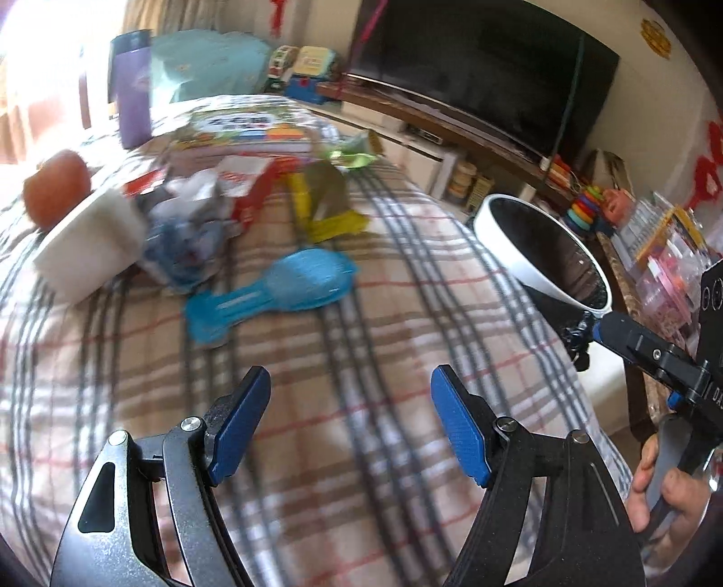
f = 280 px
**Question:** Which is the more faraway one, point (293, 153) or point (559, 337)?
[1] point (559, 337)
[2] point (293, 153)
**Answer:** [2] point (293, 153)

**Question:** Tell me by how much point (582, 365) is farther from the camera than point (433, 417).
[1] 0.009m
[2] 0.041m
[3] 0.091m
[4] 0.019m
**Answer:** [3] 0.091m

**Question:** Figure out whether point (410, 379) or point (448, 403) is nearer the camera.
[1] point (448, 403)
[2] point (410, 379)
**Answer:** [1] point (448, 403)

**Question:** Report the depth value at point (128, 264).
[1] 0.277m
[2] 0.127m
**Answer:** [2] 0.127m

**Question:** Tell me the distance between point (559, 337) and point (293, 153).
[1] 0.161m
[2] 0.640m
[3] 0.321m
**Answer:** [3] 0.321m

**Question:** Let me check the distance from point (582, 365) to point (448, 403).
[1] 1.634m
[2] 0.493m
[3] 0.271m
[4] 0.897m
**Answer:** [3] 0.271m

